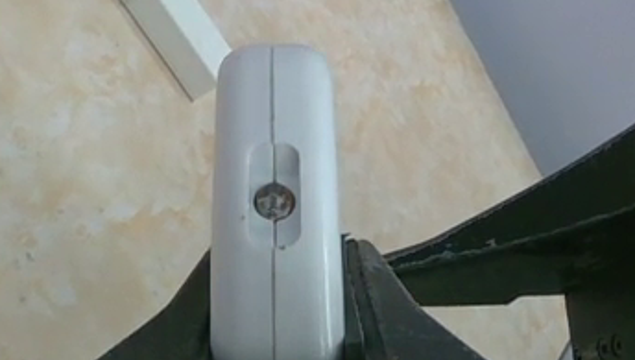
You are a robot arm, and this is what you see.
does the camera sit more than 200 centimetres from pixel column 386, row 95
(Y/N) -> N
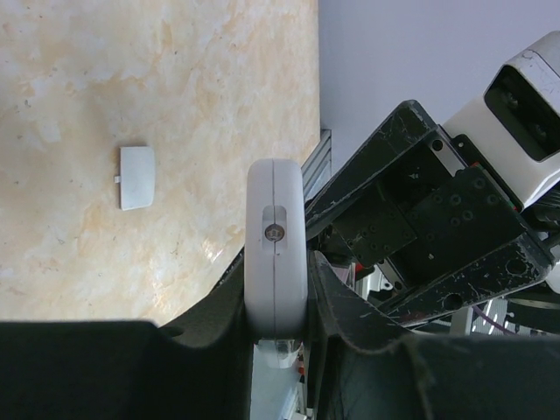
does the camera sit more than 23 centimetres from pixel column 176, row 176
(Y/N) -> Y
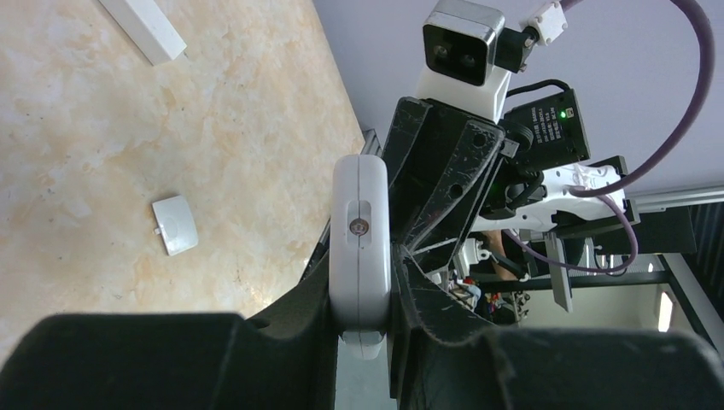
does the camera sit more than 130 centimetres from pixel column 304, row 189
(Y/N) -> N
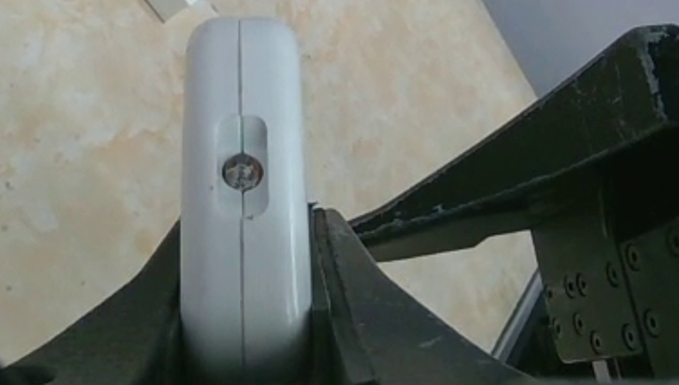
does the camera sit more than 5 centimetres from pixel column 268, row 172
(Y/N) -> Y
